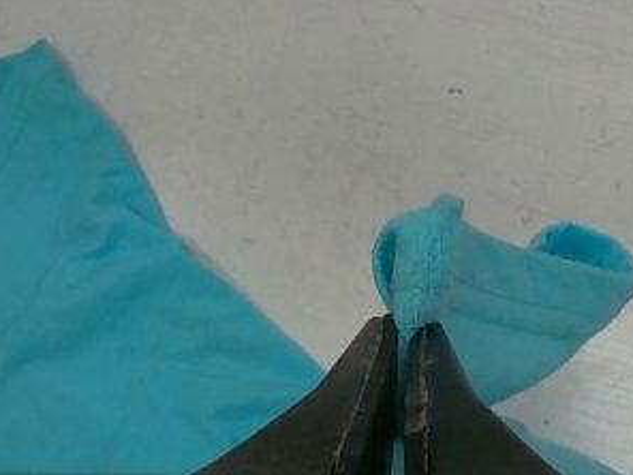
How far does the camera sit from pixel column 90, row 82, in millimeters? 480 mm
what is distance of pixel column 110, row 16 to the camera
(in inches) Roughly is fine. 19 in
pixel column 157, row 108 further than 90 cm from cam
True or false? False
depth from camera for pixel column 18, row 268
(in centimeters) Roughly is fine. 45 cm
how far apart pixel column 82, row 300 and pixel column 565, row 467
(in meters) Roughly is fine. 0.24 m
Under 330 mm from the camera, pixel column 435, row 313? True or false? True
